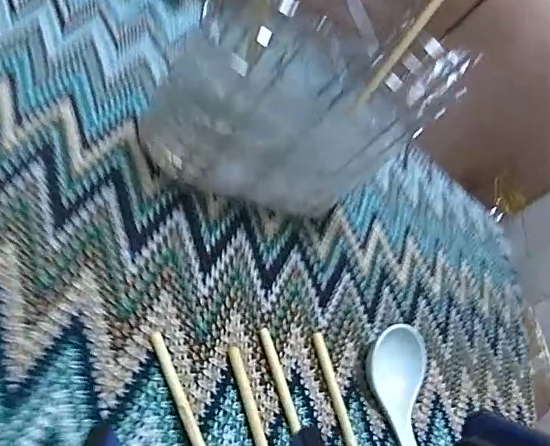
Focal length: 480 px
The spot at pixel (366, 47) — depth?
0.242 metres
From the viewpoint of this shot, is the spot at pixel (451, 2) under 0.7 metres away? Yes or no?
No
